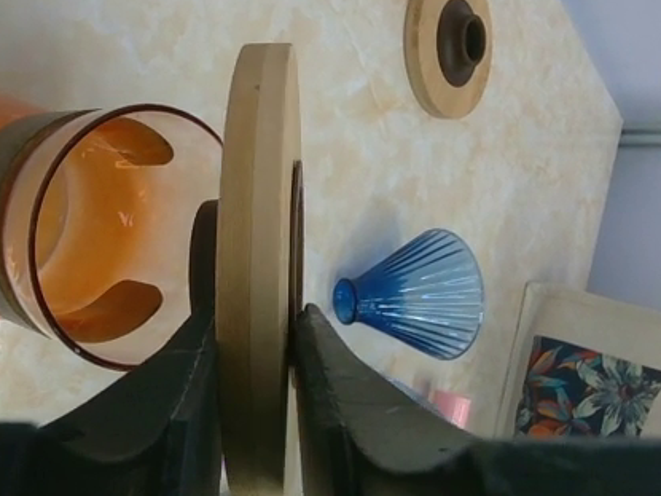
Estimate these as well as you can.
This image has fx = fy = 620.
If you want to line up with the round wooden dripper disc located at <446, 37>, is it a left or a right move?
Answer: right
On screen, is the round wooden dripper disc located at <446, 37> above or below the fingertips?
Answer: above
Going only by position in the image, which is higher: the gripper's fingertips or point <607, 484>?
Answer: the gripper's fingertips
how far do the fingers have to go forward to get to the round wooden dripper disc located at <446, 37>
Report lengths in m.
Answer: 0.343 m
